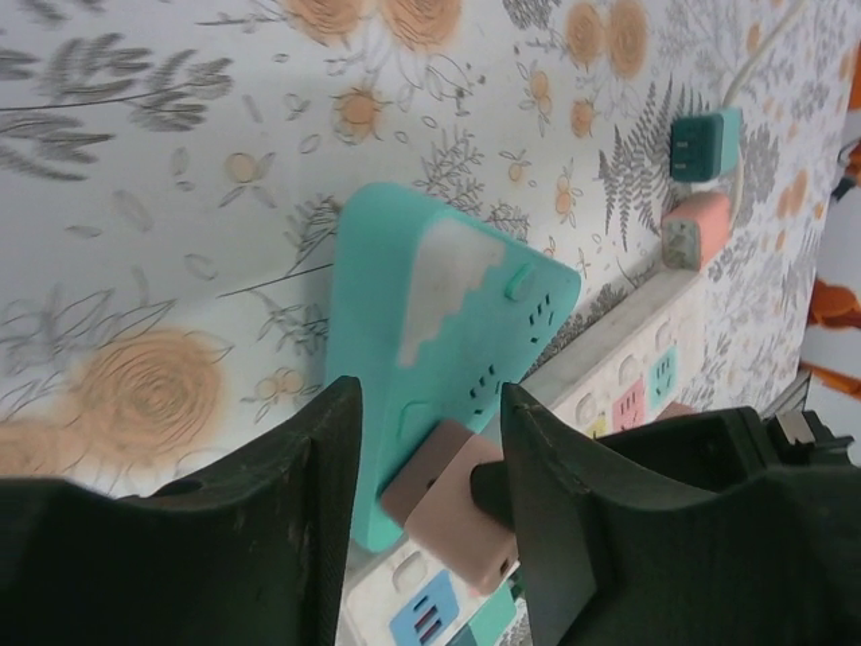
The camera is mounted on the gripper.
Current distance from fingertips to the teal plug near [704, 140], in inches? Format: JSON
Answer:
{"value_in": 11.1}
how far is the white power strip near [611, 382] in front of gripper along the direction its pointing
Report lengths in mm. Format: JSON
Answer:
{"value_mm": 84}
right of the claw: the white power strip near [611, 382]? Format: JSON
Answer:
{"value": true}
